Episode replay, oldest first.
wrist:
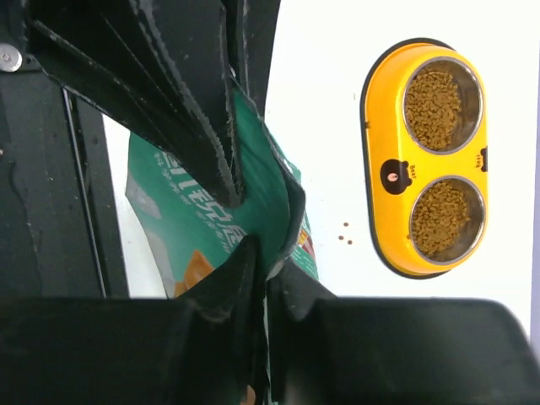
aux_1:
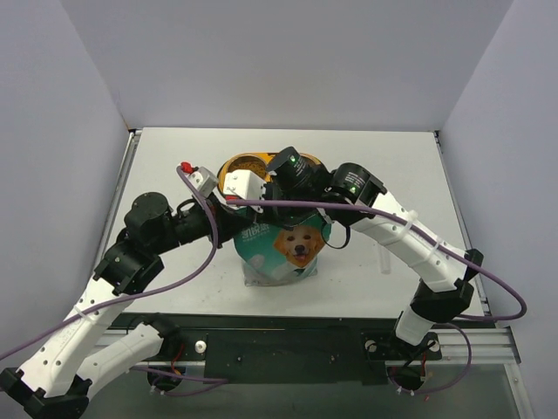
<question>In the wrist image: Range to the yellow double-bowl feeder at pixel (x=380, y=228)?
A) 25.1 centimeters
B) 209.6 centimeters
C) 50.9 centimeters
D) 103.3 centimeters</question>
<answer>C)</answer>
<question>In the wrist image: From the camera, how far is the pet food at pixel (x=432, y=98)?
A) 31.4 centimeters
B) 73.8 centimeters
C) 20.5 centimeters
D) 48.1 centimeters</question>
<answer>D)</answer>
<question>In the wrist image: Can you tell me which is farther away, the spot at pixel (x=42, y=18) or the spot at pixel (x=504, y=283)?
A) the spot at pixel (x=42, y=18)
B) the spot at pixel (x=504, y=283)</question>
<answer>B)</answer>
